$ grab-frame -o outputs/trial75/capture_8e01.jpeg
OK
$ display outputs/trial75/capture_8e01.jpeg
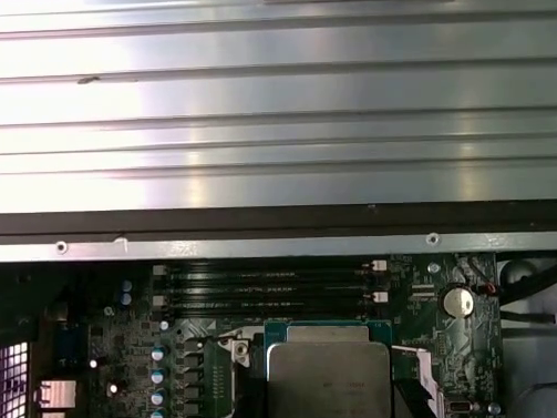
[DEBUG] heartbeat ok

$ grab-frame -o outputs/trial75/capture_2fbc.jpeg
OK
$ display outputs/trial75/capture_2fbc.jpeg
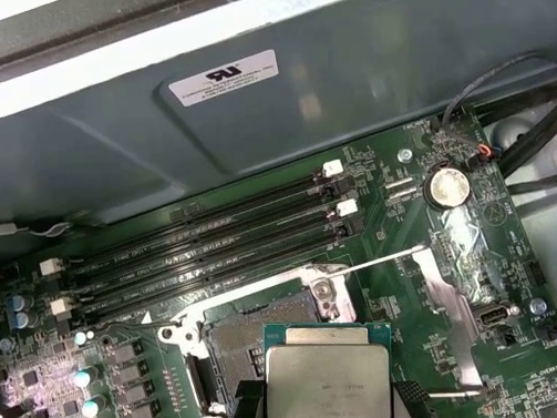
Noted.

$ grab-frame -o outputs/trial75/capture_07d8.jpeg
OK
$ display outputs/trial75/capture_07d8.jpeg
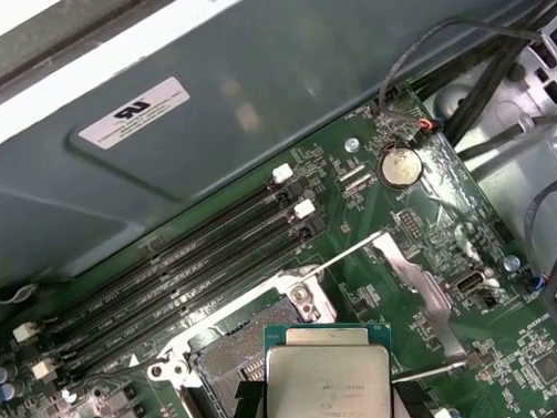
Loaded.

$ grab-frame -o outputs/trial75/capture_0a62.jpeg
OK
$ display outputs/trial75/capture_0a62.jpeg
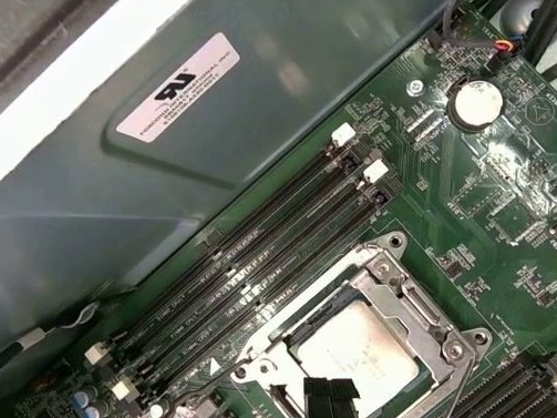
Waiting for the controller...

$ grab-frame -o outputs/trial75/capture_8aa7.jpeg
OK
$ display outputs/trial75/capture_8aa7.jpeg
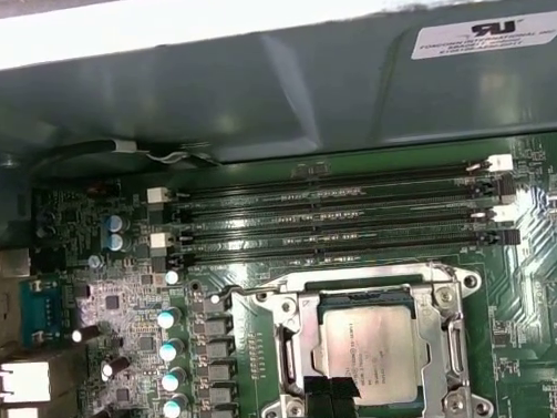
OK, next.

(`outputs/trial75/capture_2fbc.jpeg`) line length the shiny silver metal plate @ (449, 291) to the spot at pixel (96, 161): 17.2 centimeters
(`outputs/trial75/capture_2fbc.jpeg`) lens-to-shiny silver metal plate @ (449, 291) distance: 21.8 centimeters
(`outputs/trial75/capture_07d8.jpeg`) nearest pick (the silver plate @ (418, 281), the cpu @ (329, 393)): the cpu
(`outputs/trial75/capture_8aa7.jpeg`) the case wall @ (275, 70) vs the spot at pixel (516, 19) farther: the case wall @ (275, 70)
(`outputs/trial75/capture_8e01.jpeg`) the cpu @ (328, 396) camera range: 13.9 centimeters
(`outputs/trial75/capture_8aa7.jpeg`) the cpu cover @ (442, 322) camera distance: 18.7 centimeters
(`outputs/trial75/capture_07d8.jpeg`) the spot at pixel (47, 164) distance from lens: 12.3 centimeters
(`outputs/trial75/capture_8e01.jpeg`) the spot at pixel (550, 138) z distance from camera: 32.4 centimeters
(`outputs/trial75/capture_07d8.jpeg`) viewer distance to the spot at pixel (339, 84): 19.4 centimeters
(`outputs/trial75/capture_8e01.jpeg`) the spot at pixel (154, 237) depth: 16.4 centimeters
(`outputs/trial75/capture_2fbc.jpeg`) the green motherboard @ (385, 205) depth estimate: 22.5 centimeters
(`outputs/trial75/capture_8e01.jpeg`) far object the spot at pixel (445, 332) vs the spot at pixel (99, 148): the spot at pixel (99, 148)
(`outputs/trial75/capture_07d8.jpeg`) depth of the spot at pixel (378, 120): 23.1 centimeters
